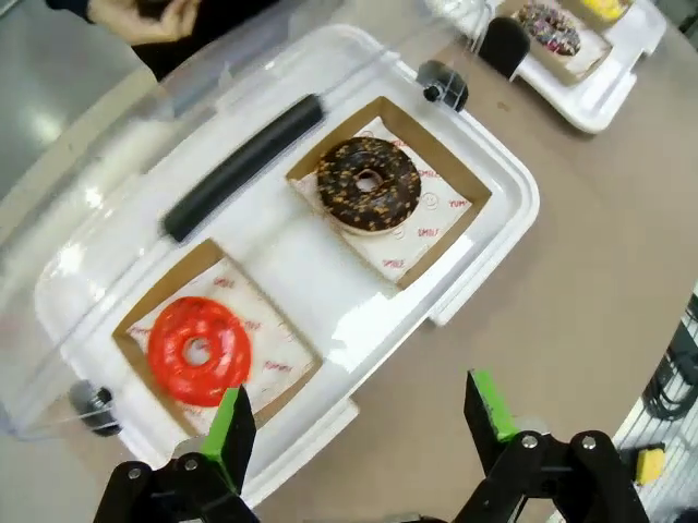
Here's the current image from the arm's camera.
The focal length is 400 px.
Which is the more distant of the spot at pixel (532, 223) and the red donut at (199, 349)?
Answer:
the spot at pixel (532, 223)
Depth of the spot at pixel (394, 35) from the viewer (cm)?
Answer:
approx. 18.9 centimeters
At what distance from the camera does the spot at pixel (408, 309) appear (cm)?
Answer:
approx. 34.2 centimeters
